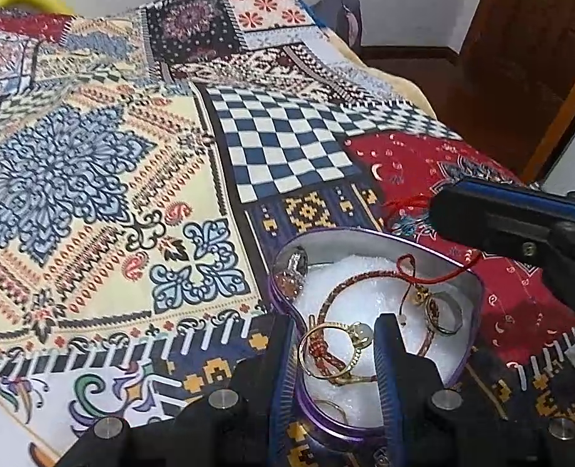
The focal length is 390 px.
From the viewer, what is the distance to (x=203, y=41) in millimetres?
518

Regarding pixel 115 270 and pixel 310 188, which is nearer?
pixel 115 270

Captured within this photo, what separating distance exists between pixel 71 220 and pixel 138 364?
0.296 feet

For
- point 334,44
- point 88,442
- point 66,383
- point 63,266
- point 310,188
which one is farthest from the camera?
point 334,44

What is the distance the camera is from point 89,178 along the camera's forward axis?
21.1 cm

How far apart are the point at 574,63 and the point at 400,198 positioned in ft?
5.48

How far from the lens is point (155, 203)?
215 mm

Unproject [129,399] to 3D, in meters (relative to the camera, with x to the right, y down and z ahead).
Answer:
(-0.072, 0.073, 0.150)

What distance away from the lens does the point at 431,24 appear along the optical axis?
5.615 ft

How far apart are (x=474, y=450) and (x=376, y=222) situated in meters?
0.18

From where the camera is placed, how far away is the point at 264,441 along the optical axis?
7.1 centimetres

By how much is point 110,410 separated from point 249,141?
19.0 centimetres

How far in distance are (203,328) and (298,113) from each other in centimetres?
18.8

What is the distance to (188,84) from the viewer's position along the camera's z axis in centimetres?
31.1

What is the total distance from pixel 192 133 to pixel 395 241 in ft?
0.51

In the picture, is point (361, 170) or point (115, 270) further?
point (361, 170)

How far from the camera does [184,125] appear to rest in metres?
0.25

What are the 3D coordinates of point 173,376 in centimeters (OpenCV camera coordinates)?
(-5.3, 6.4, 16.2)

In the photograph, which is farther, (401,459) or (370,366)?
(370,366)

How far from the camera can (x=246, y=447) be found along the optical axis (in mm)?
70

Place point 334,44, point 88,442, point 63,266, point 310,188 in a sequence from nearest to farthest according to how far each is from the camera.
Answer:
point 88,442, point 63,266, point 310,188, point 334,44

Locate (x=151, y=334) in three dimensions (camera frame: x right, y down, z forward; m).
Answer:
(-0.066, 0.048, 0.173)

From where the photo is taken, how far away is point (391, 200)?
24.0 cm
